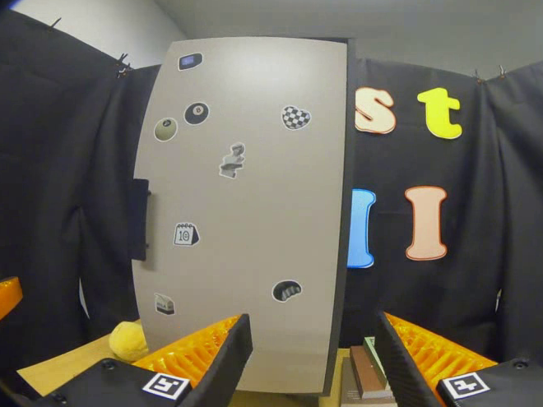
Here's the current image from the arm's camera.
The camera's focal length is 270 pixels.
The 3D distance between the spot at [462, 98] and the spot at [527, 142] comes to 15.9 in.
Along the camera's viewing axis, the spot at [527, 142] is 23.2 in out.
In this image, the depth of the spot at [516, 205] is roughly 25.0 in.
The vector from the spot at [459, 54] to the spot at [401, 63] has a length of 16.3 in.
